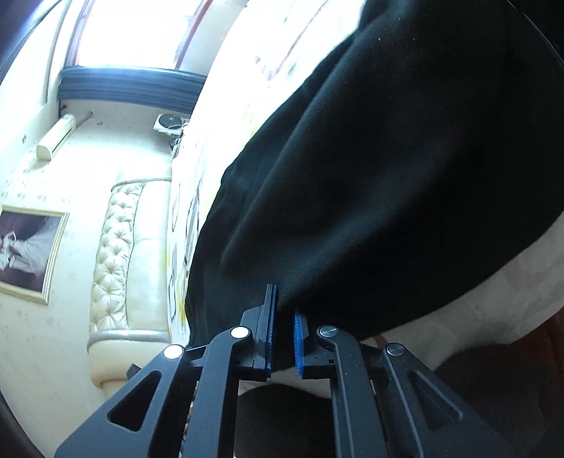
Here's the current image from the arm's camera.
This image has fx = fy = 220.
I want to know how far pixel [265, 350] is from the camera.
0.075 metres
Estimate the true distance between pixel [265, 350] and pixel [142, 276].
1.333 metres
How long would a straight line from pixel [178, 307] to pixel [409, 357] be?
0.971 metres
